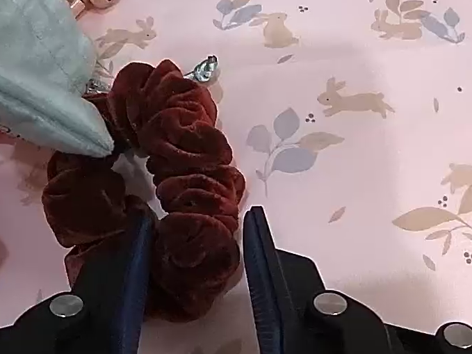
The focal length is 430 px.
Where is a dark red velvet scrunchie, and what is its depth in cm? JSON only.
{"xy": [156, 113], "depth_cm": 13.6}
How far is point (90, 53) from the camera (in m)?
0.161
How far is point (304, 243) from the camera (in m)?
0.131
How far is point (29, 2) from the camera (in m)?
0.140
